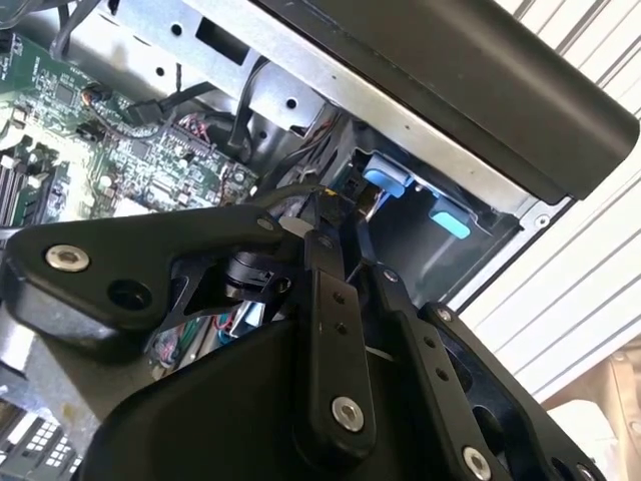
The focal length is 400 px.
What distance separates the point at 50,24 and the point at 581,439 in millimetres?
720

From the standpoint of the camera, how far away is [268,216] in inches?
4.44

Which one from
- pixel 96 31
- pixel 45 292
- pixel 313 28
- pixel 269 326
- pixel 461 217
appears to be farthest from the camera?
pixel 96 31

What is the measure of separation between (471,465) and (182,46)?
0.642ft

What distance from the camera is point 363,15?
0.112 metres

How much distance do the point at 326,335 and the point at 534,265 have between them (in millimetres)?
325

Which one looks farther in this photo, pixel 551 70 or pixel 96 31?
pixel 96 31

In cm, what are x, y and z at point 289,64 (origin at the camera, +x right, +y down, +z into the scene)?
(-0.9, -5.3, 12.0)

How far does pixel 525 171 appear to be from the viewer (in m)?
0.133

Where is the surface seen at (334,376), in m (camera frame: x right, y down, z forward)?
(0.003, 0.024, 0.070)

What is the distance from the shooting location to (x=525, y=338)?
38.6 centimetres

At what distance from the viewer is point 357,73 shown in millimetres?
123

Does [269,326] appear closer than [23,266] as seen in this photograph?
No

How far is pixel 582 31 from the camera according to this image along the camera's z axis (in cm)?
25.6

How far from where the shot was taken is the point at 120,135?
0.282m

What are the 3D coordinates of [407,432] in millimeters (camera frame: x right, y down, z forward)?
(17, 36, 74)

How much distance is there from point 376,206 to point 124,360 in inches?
4.62

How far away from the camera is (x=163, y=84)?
0.914ft

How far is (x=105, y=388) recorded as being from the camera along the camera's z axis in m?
0.062

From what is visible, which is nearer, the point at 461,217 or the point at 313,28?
the point at 313,28

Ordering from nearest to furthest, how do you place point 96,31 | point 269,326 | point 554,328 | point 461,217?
1. point 269,326
2. point 461,217
3. point 96,31
4. point 554,328

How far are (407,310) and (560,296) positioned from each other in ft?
1.049

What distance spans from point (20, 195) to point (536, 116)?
32.2 centimetres
